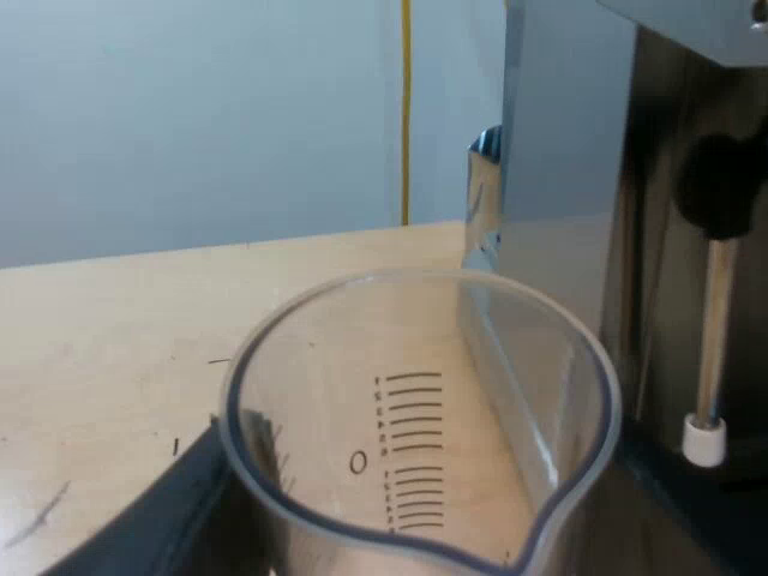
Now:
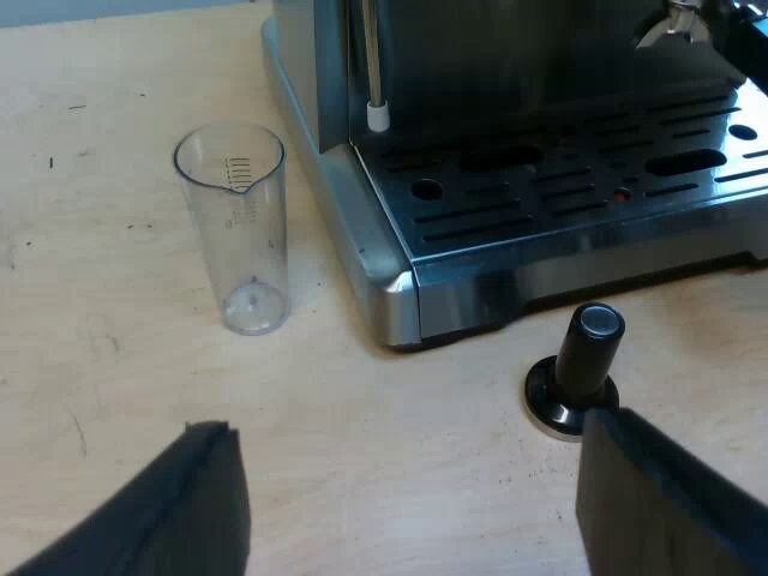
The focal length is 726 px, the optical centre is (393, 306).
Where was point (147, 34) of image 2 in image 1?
[308, 263]
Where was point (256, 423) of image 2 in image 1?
out of view
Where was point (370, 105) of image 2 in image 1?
[692, 423]
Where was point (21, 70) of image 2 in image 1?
[155, 307]
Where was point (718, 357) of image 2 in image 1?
out of view
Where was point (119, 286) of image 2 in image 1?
out of view
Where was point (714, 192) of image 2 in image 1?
out of view
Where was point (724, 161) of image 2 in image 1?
out of view
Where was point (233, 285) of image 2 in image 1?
out of view
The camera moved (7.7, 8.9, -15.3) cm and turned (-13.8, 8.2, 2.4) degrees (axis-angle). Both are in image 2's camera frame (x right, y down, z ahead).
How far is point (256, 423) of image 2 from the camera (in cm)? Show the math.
Match in image 1: out of view, so can't triangulate
Estimated depth: about 37.7 cm
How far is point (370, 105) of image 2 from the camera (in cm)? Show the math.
Match in image 1: (692, 423)
Lens distortion: small
With the camera's turn undone = (692, 423) rotated by (13.8, -8.2, -2.4) degrees = (575, 236)
Disparity in x = 575 - 370 = 205 px
Pixels from centre = 575 - 393 = 182 px
Depth = (focal length * move right - pixels from centre * move ahead) / disparity = (726 * 7.7 - 182 * (-15.3)) / 205 = (5590.2 - (-2784.6)) / 205 = 8374.8 / 205 = 40.9 cm
